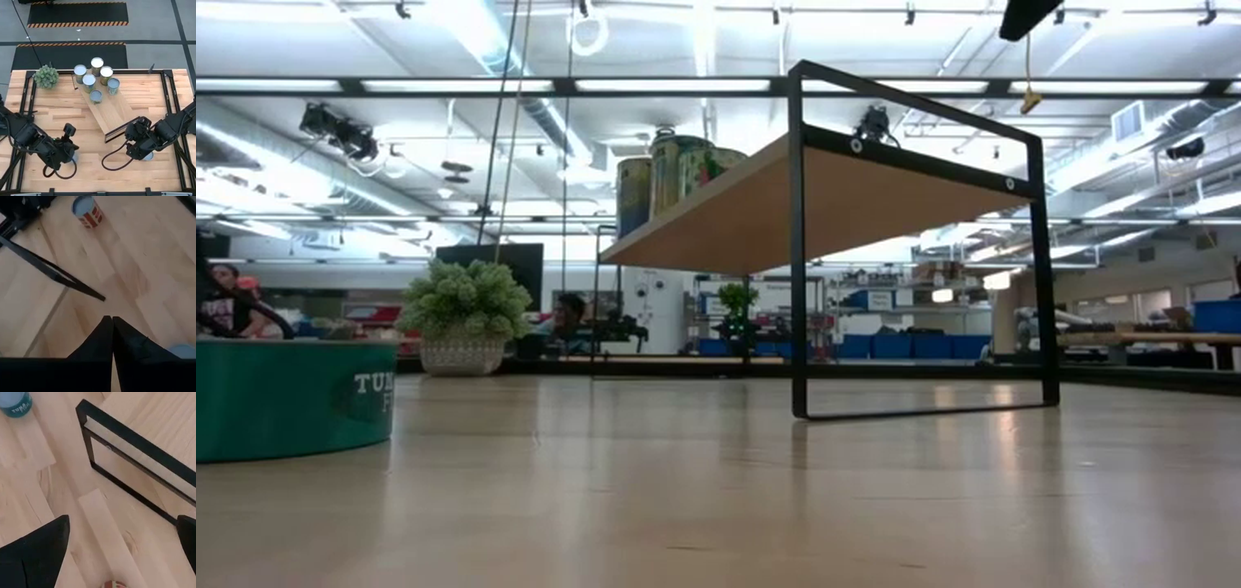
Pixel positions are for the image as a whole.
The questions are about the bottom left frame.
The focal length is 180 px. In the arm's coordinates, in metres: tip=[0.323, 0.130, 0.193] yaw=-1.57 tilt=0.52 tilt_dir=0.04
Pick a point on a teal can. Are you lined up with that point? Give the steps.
Teal can: pixel (11, 401)
Spot straight below the gripper: (118, 519)
Error right in the picture ≈ -0.191 m
Error up in the picture ≈ 0.209 m
Picture right, in the arm's axes = (cos(yaw), sin(yaw)) = (cos(-1.57), sin(-1.57)) = (0.001, -1.000)
Picture up, in the arm's axes = (-sin(yaw), cos(yaw)) = (1.000, 0.001)
Move = error right × picture right + error up × picture up = -0.191 × (0.001, -1.000) + 0.209 × (1.000, 0.001) = (0.209, 0.191) m
Goal = tip + move = (0.323, 0.130) + (0.209, 0.191) = (0.532, 0.321) m
Distance to move = √(0.209² + 0.191²) = 0.283 m
Lined up (within 0.02 m)? 0.283 ≥ 0.02, so no
